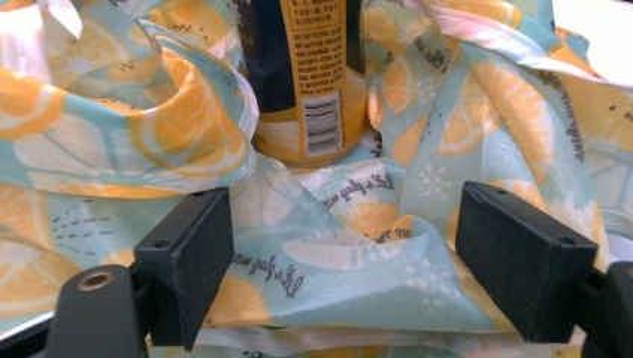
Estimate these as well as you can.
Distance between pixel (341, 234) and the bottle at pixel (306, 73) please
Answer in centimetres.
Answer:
6.0
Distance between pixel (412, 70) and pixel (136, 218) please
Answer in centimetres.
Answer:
11.4
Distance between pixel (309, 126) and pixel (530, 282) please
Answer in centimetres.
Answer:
9.2
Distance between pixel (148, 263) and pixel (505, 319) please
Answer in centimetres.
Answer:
7.8
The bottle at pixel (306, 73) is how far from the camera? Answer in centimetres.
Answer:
11.8
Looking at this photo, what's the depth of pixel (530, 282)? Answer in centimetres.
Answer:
6.4
